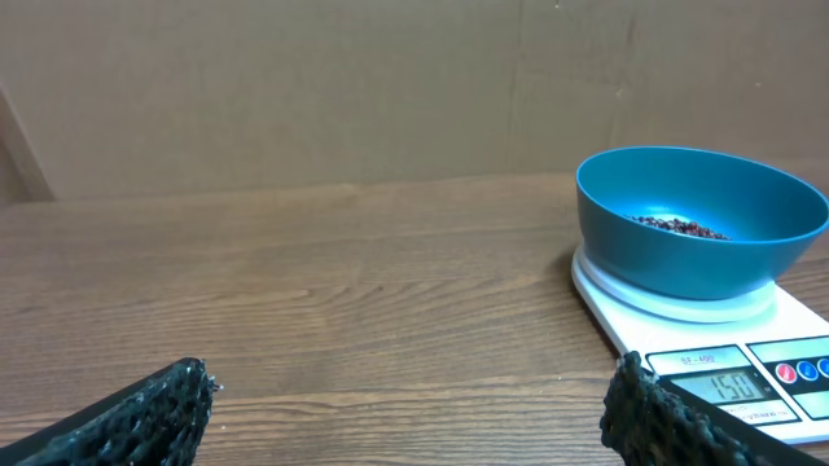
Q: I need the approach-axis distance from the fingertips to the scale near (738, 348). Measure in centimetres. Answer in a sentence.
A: For the fingertips to be even with the scale near (738, 348), the arm must advance 15.3cm.
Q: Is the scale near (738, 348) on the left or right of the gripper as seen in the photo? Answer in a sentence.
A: To bring the tool in line with the scale near (738, 348), nudge it right.
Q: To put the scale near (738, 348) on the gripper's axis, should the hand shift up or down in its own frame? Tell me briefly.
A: Shift down.
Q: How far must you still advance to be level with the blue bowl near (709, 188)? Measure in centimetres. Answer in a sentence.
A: Along where the gripper points, the separation between its tips and the blue bowl near (709, 188) is 29.0cm.
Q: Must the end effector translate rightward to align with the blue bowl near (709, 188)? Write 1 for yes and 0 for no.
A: 1
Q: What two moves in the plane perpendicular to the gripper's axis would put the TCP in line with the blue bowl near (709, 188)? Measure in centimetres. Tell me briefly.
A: Go 26.6cm to the right and 5.7cm down.
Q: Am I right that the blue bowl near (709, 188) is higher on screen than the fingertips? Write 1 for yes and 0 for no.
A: 1.
